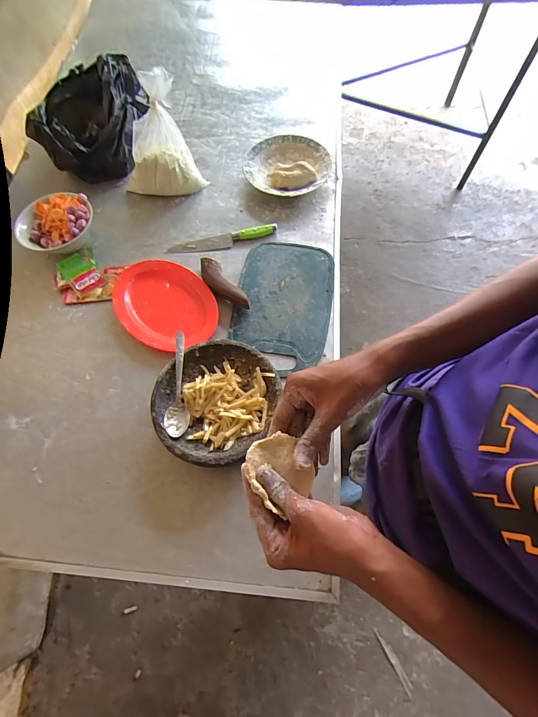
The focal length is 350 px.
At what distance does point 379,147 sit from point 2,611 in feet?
8.00

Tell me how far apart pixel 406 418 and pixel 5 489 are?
0.60m

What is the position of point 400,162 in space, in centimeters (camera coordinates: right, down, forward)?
(70.1, -104.2, 183.7)

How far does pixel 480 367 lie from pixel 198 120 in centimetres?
89.7

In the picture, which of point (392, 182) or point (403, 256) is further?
point (392, 182)

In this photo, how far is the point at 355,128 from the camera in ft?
6.14

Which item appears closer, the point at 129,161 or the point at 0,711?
the point at 129,161

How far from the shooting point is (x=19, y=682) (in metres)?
1.01

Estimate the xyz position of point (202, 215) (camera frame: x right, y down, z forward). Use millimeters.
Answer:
(-147, -314, 760)

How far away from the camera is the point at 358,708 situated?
0.99 m

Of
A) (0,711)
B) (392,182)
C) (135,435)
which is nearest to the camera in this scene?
(135,435)

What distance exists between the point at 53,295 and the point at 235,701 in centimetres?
120.8

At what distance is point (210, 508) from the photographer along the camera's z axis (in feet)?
1.73

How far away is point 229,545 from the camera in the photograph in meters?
0.50

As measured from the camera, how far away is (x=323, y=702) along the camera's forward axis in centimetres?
100.5

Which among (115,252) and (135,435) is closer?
(135,435)

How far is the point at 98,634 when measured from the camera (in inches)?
41.58

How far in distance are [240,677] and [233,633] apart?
10.9 centimetres

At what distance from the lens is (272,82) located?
4.838ft

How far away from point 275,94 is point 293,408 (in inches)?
35.72

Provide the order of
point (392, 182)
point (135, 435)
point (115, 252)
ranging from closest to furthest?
point (135, 435), point (115, 252), point (392, 182)

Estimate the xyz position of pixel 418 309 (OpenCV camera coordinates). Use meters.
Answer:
(0.651, -0.213, 1.502)

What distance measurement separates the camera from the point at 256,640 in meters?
1.06
